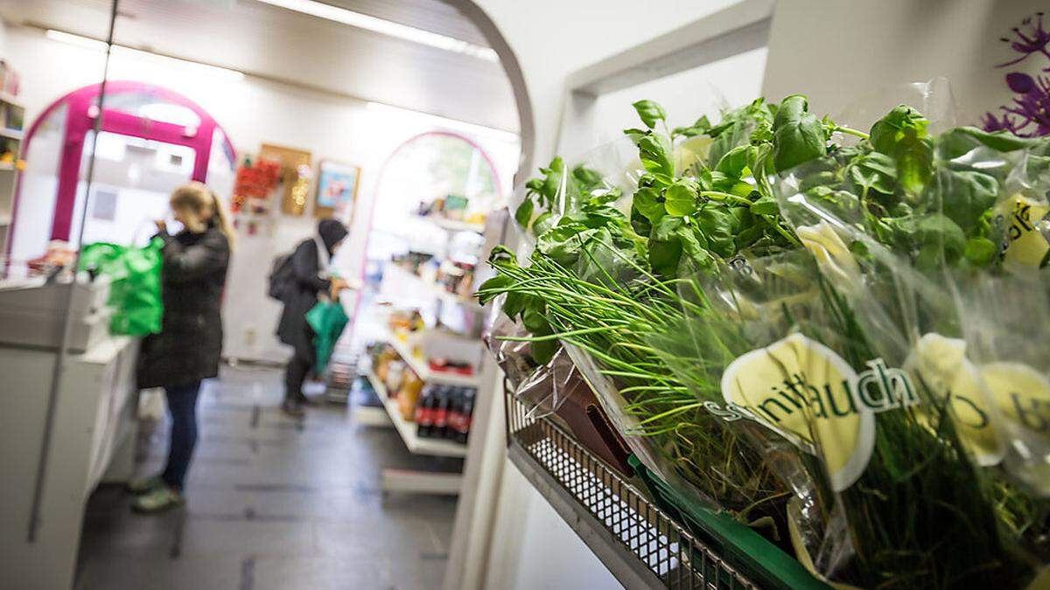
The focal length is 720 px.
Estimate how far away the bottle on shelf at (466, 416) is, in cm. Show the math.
Edges: (470, 388), (463, 443)
Actual size: about 35.9 cm
Size in pixels = sqrt((470 - 463)^2 + (443 - 388)^2) = 55 px
Distance = focal length * actual size / size in pixels = 720 * 35.9 / 55 = 470.0 cm
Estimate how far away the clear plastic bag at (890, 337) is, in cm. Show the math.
Edges: (901, 147), (901, 589)
Actual size: about 24.4 cm
Size in pixels = 589 - 147 = 442 px
Distance = focal length * actual size / size in pixels = 720 * 24.4 / 442 = 39.7 cm
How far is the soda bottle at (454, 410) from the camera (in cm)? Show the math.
Edges: (458, 387), (448, 439)
Actual size: about 33.9 cm
Size in pixels = sqrt((458 - 448)^2 + (439 - 387)^2) = 53 px
Distance = focal length * actual size / size in pixels = 720 * 33.9 / 53 = 460.5 cm
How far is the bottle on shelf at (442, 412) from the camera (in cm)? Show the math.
Edges: (447, 387), (437, 438)
Actual size: about 33.0 cm
Size in pixels = sqrt((447 - 437)^2 + (438 - 387)^2) = 52 px
Distance = focal length * actual size / size in pixels = 720 * 33.0 / 52 = 456.9 cm
